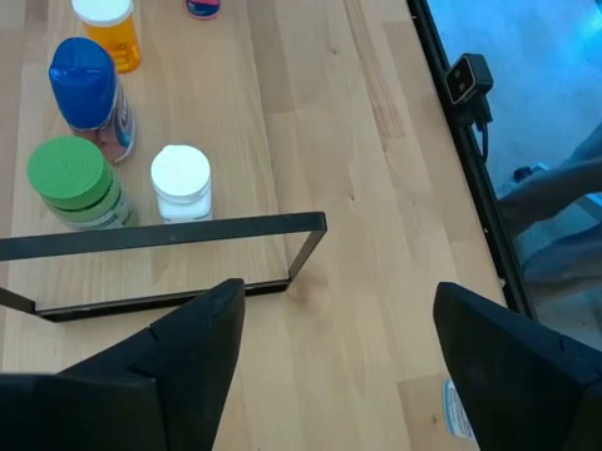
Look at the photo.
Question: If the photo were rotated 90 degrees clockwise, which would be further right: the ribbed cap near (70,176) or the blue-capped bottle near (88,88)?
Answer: The blue-capped bottle

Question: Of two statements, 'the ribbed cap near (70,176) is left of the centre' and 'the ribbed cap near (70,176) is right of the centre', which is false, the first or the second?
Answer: The second

